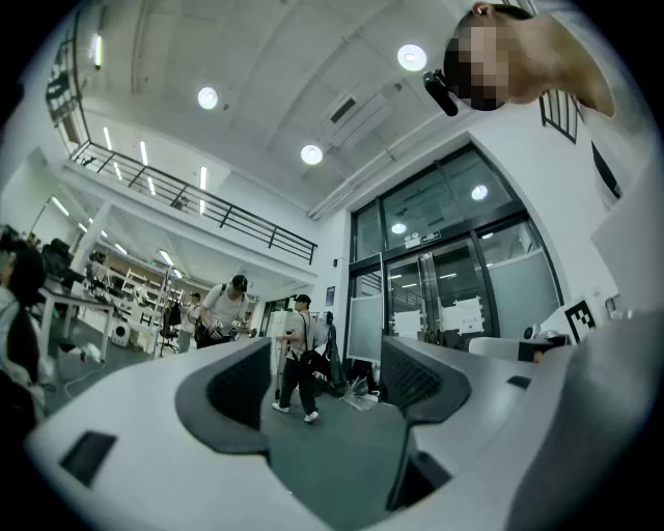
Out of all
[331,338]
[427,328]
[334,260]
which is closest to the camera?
[427,328]

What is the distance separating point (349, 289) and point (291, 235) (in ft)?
7.998

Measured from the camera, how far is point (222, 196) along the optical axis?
360.0 centimetres

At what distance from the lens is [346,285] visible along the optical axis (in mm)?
3800

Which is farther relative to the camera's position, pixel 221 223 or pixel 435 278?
pixel 221 223

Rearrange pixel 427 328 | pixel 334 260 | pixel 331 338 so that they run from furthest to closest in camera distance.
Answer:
pixel 334 260, pixel 331 338, pixel 427 328

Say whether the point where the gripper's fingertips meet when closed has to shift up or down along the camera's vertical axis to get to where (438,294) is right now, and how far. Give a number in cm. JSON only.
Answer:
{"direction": "down", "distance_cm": 44.5}

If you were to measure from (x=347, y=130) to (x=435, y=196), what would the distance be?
2604mm

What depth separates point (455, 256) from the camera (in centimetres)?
213.9

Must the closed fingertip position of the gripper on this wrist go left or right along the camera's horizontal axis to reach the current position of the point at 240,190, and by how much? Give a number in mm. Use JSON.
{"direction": "left", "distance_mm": 2675}

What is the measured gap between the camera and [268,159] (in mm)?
4352

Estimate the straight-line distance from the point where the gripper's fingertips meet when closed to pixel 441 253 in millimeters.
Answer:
2918

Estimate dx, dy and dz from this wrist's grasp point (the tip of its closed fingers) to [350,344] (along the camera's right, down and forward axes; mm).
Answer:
(409, 1776, 3136)

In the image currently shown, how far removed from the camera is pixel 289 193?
4.886 m

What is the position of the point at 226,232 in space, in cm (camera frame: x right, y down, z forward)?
(-240.9, -69.1, 320.1)

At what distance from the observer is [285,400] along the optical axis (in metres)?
1.751

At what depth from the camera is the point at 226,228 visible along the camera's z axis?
3.433 m

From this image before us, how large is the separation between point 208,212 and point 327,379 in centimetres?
464.8

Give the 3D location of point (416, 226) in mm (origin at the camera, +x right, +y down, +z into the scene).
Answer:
(1828, -779, 3092)

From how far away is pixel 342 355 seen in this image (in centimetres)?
312.9

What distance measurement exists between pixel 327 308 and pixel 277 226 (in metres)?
2.719

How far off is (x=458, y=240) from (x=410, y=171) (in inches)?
85.96

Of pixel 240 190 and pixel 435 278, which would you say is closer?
pixel 435 278

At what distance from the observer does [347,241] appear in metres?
4.276

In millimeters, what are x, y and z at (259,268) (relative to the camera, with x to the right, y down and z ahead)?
(-1820, 136, 3798)

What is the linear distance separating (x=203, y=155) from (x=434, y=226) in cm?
624.8

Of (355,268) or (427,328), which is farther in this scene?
(355,268)
